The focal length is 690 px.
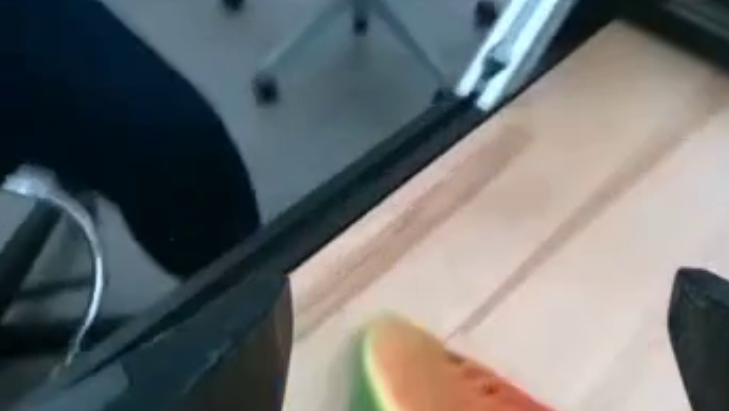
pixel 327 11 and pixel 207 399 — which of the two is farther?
pixel 327 11

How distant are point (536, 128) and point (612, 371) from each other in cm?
11.3

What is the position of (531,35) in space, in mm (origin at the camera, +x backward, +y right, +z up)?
(-293, 73, 74)

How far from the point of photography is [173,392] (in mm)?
70

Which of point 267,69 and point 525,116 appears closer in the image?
point 525,116

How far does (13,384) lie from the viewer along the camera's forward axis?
95.7 centimetres

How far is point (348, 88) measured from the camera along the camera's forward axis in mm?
1516

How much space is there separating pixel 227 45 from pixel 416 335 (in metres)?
1.478

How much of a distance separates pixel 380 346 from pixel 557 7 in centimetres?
17.9

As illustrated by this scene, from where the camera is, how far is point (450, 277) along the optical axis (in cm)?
23.8

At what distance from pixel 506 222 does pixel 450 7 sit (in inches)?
62.29

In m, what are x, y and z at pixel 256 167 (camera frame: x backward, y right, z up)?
(-1.348, -0.204, 0.075)

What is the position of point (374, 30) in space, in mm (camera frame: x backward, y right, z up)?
(-1664, 27, 425)

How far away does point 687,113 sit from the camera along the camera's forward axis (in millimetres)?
302

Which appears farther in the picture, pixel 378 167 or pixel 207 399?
pixel 378 167

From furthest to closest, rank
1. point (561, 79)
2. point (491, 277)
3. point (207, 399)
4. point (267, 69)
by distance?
point (267, 69), point (561, 79), point (491, 277), point (207, 399)

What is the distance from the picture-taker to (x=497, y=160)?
0.277m

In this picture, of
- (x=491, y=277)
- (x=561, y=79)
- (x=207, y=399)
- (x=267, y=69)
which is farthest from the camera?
(x=267, y=69)

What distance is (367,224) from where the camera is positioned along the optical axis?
0.252 m

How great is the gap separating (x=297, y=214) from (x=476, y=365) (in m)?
0.085

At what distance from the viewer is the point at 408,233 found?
0.251 meters

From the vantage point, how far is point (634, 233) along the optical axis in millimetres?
255
